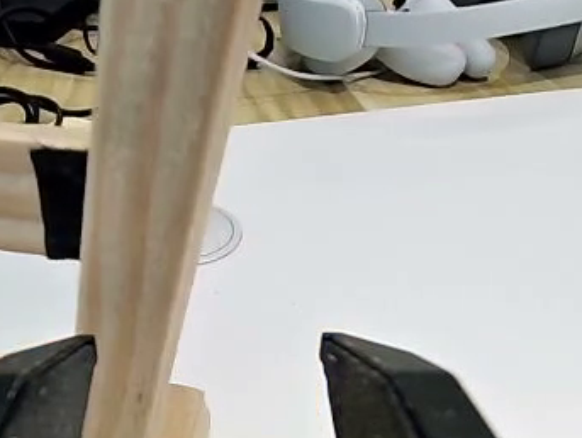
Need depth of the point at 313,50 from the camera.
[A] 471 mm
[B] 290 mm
[A]

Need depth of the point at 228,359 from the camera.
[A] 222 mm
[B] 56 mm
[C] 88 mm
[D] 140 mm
[A]

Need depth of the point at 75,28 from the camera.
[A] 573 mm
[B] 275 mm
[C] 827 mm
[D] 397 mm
[A]

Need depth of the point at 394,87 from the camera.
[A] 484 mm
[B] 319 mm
[A]

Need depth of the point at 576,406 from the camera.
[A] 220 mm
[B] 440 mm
[A]

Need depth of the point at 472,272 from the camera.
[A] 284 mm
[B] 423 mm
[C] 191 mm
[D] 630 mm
[A]

